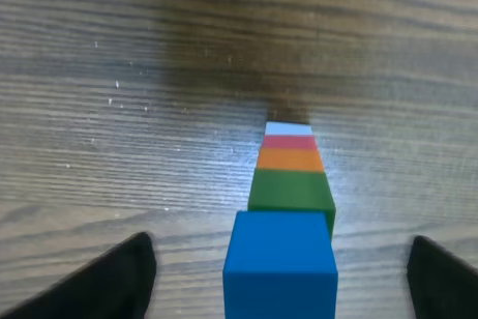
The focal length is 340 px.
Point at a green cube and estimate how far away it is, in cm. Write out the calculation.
Position in the image: (286, 191)
Endpoints: (251, 187), (334, 205)
Size in the image = √((334 − 251)² + (205 − 187)²) = 85 px
True size ≈ 2.8 cm
Depth = focal length × true size ÷ size in the image = 340 × 2.8 ÷ 85 = 11.2 cm
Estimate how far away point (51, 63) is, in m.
0.187
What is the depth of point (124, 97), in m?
0.193
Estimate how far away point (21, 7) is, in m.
0.178
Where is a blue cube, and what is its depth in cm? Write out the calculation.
Position in the image: (278, 270)
Endpoints: (223, 271), (336, 271)
Size in the image = 336 − 223 = 113 px
True size ≈ 2.5 cm
Depth = focal length × true size ÷ size in the image = 340 × 2.5 ÷ 113 = 7.5 cm
